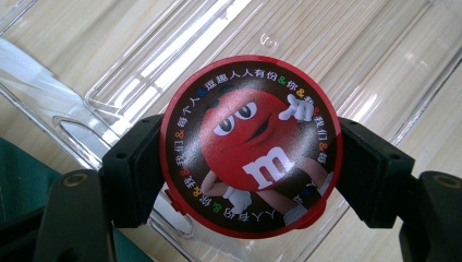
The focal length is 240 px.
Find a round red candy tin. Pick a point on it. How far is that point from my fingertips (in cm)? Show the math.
Where the fingertips would meet: at (252, 135), depth ~ 11.2 cm
Round red candy tin: at (251, 135), depth ~ 8.2 cm
Forward = object depth - fingertip depth = 8.2 - 11.2 = -3.0 cm
Right of the fingertips ~ -0.3 cm
Down from the fingertips ~ 0.0 cm
Distance = sqrt(forward**2 + right**2 + down**2) = sqrt((-3.0)**2 + (-0.3)**2 + 0.0**2) = 3.0 cm
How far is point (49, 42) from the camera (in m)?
0.178
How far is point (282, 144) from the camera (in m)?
0.083
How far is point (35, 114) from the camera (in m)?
0.172
